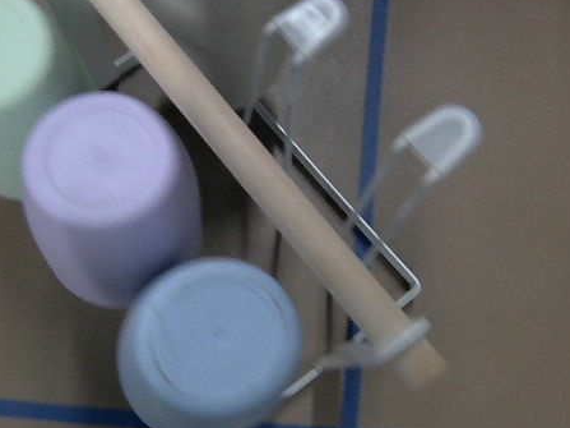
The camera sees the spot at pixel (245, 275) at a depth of 196 mm.
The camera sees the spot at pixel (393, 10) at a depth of 401 mm.
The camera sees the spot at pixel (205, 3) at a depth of 263 mm.
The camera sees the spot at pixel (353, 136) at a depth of 377 mm.
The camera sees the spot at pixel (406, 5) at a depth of 403 mm.
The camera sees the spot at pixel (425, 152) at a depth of 218 mm.
